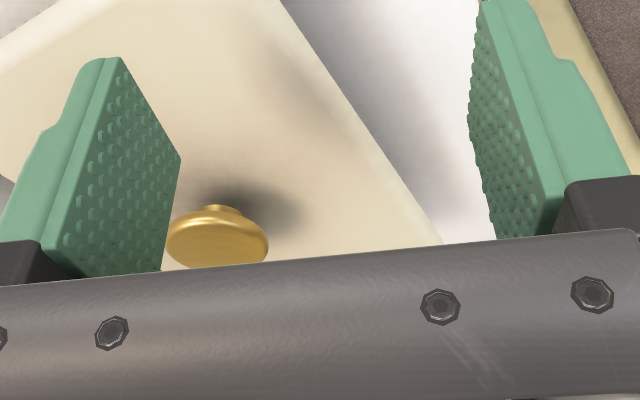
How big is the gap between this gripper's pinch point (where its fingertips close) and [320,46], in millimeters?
114

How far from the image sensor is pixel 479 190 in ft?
1.07

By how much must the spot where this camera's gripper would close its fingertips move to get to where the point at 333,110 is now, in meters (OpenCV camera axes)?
(0.009, -0.008, 0.074)

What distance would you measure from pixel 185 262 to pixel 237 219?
0.04 meters

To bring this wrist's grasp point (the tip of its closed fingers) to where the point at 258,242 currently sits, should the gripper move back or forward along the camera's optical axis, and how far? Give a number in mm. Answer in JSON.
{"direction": "forward", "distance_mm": 99}

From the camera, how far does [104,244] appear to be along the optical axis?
0.335 feet

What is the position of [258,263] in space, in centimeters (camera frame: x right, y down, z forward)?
(-0.9, 0.9, 7.1)

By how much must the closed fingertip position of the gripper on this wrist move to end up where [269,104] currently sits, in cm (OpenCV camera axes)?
(-1.6, -1.0, 7.0)

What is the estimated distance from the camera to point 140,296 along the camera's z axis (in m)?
0.07

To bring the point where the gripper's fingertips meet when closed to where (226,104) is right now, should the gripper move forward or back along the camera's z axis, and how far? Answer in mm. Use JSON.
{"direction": "forward", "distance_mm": 70}

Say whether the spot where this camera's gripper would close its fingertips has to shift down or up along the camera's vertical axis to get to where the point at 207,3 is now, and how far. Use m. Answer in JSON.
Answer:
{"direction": "up", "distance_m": 0.036}

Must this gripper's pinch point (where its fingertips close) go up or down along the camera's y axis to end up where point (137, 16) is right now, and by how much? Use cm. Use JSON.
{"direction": "up", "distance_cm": 3.3}

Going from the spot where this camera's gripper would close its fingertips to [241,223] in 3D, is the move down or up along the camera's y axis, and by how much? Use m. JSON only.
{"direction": "down", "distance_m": 0.037}

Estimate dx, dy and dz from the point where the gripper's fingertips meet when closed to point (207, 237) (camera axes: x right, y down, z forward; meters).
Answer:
(-0.046, 0.044, 0.095)

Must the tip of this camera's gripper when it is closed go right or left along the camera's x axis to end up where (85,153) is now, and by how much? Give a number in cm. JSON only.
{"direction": "left", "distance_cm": 4.3}

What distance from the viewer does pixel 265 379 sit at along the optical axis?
6.1 centimetres

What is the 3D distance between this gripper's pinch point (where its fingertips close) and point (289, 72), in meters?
0.06

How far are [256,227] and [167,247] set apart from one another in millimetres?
42

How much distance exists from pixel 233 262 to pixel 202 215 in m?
0.04

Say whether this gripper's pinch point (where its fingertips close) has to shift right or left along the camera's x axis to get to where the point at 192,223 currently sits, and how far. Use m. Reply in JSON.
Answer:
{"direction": "left", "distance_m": 0.051}
